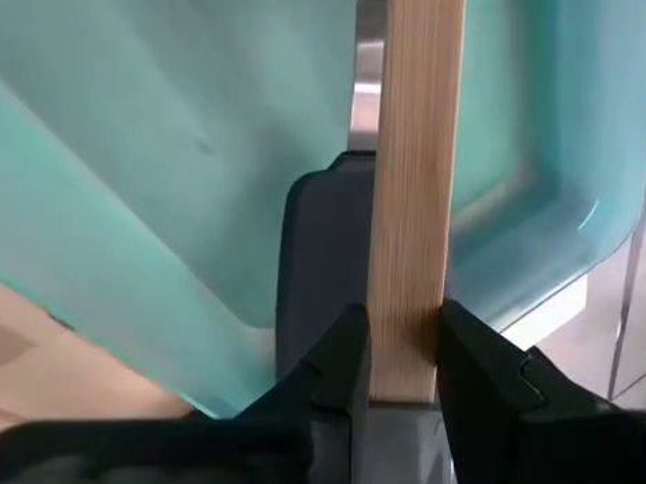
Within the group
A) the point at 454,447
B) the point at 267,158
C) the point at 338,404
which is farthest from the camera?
the point at 267,158

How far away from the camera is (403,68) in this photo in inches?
3.23

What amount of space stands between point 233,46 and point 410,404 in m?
0.124

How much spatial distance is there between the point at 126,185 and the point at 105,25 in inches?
2.05

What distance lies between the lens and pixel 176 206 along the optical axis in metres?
0.175

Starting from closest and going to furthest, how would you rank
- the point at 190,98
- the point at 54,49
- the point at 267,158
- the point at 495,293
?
the point at 54,49 < the point at 190,98 < the point at 267,158 < the point at 495,293

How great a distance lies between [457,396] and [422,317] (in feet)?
0.053

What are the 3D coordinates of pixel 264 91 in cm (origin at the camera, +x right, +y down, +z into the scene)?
(-2.0, -5.4, 16.2)

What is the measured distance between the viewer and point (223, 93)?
0.157 m

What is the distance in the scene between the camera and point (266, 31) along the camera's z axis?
151 mm

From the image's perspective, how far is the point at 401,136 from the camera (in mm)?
83

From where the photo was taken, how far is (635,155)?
0.588 ft

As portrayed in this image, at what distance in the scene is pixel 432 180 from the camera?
0.084 meters

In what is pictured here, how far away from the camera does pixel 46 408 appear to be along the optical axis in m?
0.206

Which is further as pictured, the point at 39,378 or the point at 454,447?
the point at 39,378

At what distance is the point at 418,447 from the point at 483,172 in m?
0.171

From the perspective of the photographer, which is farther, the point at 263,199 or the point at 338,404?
the point at 263,199

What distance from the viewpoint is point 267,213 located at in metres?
0.192

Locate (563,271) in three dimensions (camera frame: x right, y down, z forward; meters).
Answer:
(0.119, 0.015, 0.212)

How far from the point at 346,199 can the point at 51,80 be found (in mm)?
94

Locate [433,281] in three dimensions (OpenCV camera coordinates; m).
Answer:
(0.022, 0.008, 0.086)

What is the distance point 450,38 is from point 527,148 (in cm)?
16.5

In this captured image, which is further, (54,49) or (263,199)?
(263,199)
